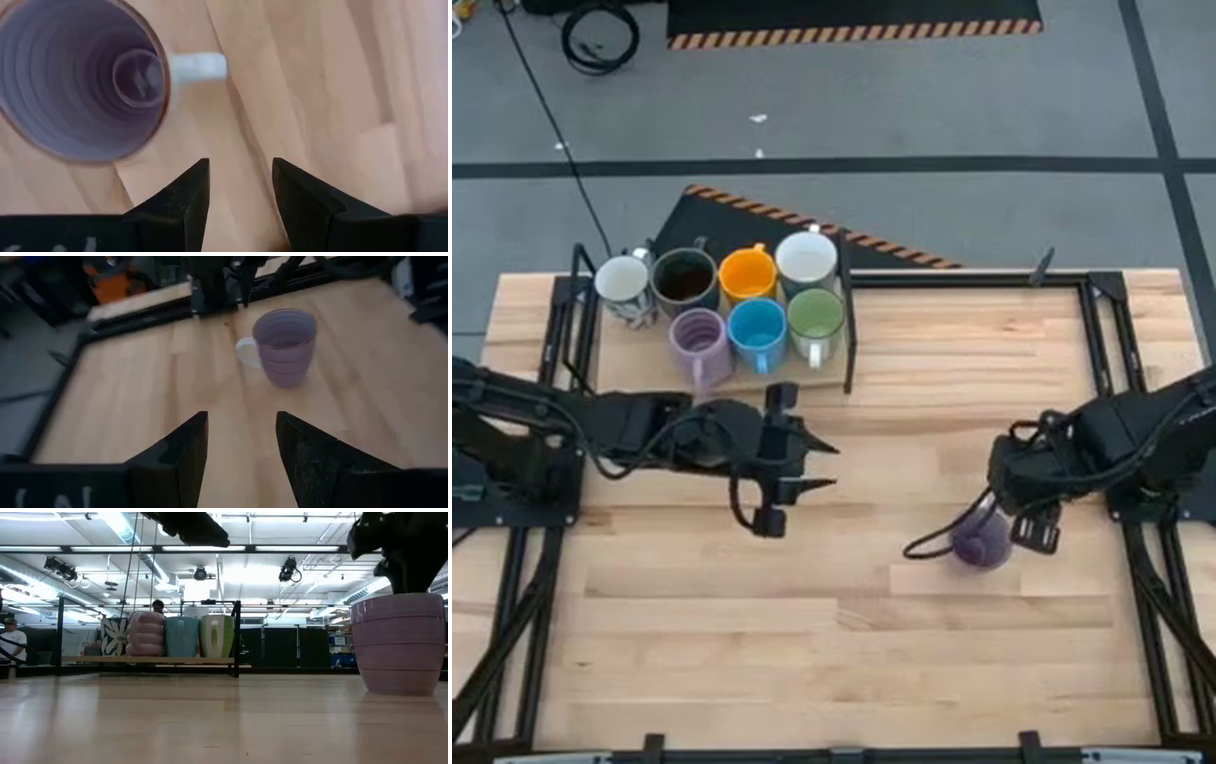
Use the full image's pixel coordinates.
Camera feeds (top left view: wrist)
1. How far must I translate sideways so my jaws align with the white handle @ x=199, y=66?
Left: 3.1 centimetres
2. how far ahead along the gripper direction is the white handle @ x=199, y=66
11.7 centimetres
